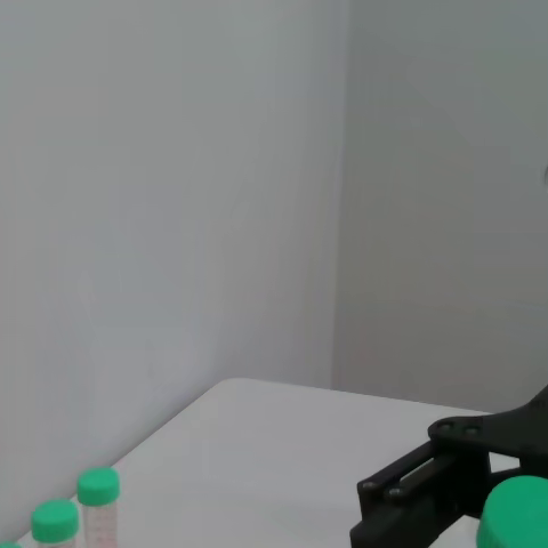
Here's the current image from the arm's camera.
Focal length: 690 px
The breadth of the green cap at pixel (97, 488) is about 2.0 centimeters.
